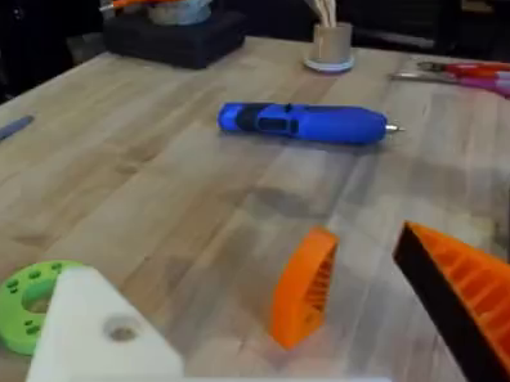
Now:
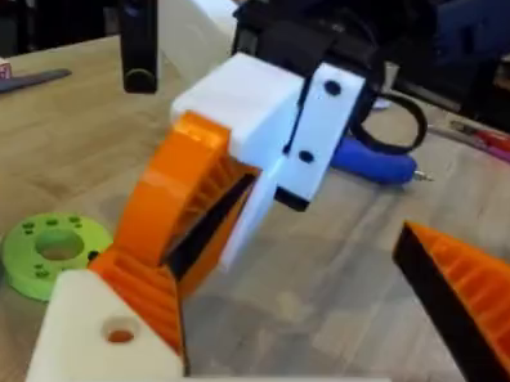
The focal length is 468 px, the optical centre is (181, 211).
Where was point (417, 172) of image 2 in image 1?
[389, 127]
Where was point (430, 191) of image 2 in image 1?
[408, 139]
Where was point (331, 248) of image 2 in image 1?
[317, 227]
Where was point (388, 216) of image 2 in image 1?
[371, 176]
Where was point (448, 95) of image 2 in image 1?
[420, 33]
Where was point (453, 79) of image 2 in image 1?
[420, 15]
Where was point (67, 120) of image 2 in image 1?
[37, 167]
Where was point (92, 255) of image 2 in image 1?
hidden
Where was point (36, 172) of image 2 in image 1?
[15, 228]
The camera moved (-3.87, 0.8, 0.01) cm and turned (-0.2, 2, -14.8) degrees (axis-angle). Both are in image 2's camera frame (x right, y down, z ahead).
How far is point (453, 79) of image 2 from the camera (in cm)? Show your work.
Same point in image 1: (420, 15)
Lens distortion: small
Without the rotation = (420, 15) rotated by (0.2, -2, 14.8) degrees = (441, 81)
Shift in x = 441 - 453 = -12 px
Pixels from centre = 441 - 181 = 260 px
Depth = (focal length * move right - pixels from centre * move ahead) / shift = (468 * (-3.87) - 260 * 0.01) / (-12) = (-1811.16 - 2.6) / (-12) = -1813.76 / (-12) = 151.1 cm
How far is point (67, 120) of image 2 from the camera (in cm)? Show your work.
Same point in image 1: (37, 167)
Lens distortion: small
Without the rotation = (37, 167) rotated by (0.2, -2, 14.8) degrees = (36, 127)
Shift in x = 36 - 67 = -31 px
Pixels from centre = 36 - 181 = -145 px
Depth = (focal length * move right - pixels from centre * move ahead) / shift = (468 * (-3.87) - (-145) * 0.01) / (-31) = (-1811.16 - (-1.45)) / (-31) = -1809.71 / (-31) = 58.4 cm
